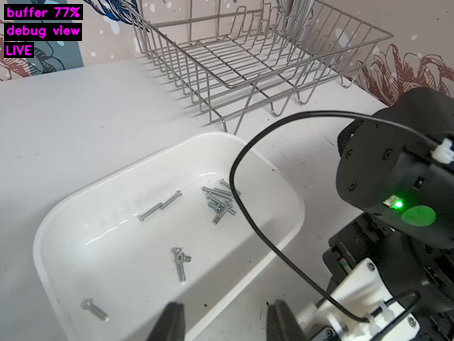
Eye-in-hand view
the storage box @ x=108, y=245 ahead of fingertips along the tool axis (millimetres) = 171
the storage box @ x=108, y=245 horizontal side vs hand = left
